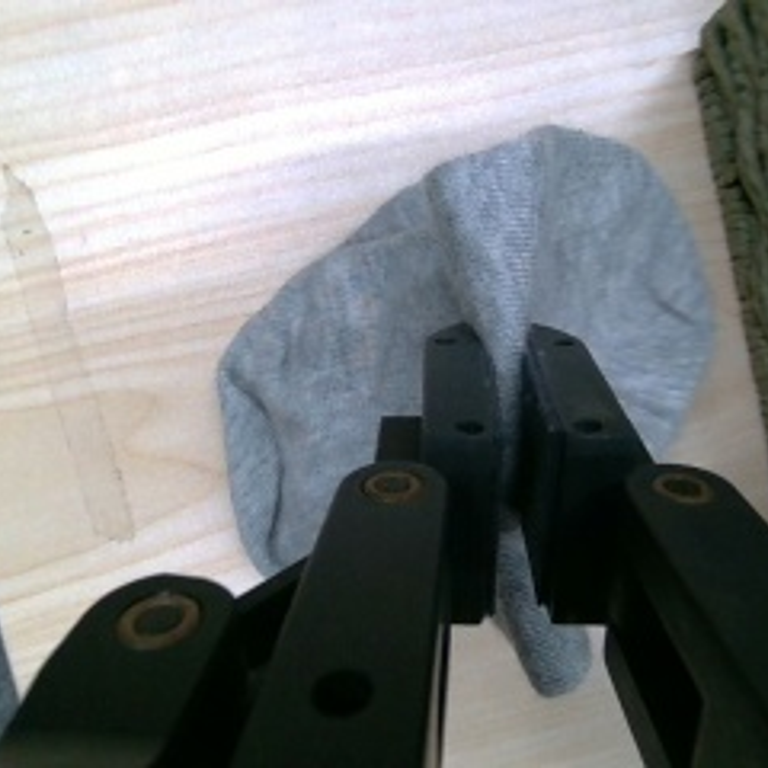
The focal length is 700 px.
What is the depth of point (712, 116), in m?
0.16
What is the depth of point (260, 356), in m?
0.16
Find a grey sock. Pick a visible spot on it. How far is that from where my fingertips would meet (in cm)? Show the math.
Where the fingertips would meet: at (513, 396), depth ≈ 11.2 cm
Grey sock: at (574, 273), depth ≈ 15.5 cm
Ahead = object depth - fingertip depth = 15.5 - 11.2 = 4.3 cm
Right of the fingertips ≈ 1.8 cm
Down from the fingertips ≈ -2.7 cm
Straight-line distance = √(ahead² + right² + down²) = √(4.3² + 1.8² + (-2.7)²) = 5.4 cm
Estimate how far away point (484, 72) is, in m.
0.16
